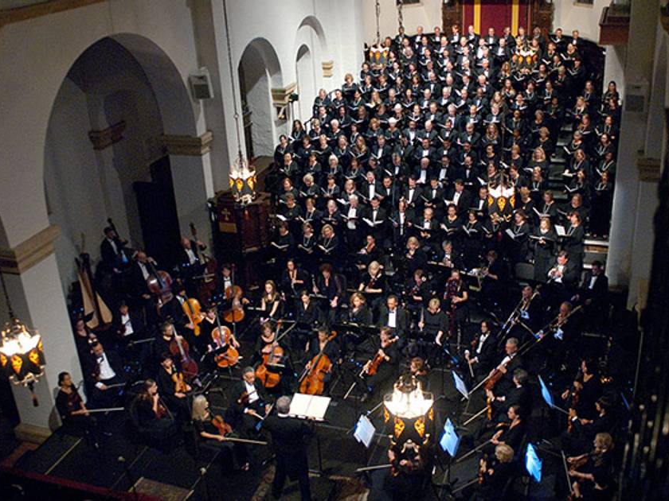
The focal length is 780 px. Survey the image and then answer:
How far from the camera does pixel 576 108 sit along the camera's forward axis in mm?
16068

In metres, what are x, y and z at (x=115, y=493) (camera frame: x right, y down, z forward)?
(-2.28, 2.53, 8.11)

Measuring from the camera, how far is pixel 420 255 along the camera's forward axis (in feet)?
40.1

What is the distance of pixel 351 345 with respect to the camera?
11.5 meters

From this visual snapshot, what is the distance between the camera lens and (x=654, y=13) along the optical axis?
10579mm

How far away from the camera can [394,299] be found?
428 inches

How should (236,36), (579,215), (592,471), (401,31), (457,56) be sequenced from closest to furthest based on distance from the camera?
(592,471), (579,215), (236,36), (401,31), (457,56)

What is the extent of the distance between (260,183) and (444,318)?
660 cm

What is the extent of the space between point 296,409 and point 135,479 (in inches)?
103

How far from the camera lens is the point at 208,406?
938cm

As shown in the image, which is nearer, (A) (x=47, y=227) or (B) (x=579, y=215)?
(A) (x=47, y=227)

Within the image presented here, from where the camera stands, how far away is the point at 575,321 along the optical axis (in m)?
10.4

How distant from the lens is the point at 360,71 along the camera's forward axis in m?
21.1

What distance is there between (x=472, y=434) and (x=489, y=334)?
1844mm

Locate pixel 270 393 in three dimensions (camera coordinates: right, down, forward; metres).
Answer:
(-0.83, 1.85, 10.08)

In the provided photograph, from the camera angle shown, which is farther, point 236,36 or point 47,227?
point 236,36

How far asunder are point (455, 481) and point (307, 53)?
13541 mm

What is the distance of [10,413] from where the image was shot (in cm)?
1105

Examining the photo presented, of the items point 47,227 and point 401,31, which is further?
point 401,31

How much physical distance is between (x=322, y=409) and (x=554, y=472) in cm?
289

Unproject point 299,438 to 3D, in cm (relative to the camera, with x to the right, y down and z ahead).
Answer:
(-37, 203, 838)

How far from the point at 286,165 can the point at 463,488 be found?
26.8ft

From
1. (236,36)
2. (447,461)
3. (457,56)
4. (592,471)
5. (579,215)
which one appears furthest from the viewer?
(457,56)
